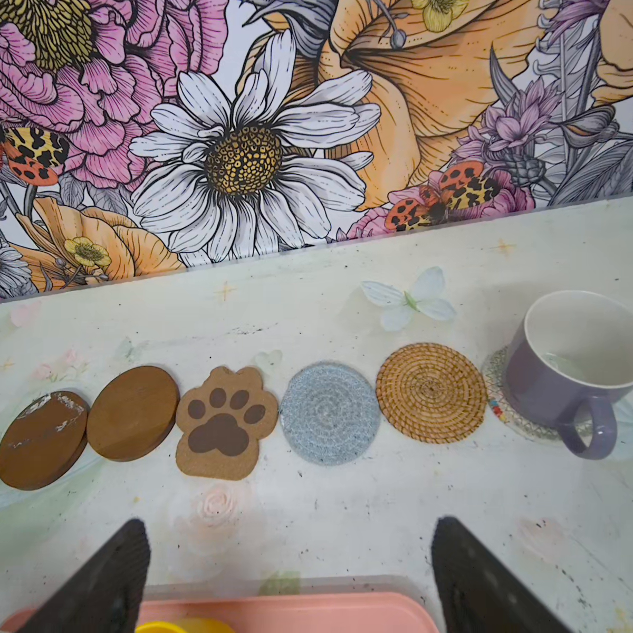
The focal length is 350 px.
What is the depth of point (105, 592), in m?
0.071
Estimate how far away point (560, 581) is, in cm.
27.1
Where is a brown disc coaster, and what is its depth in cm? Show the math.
Position in the image: (432, 390)
Endpoints: (376, 393), (486, 393)
Size in pixels = 486 − 376 = 110 px
True size ≈ 10.8 cm
Depth = focal length × true size / size in pixels = 350 × 10.8 / 110 = 34.4 cm
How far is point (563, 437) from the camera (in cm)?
29.7
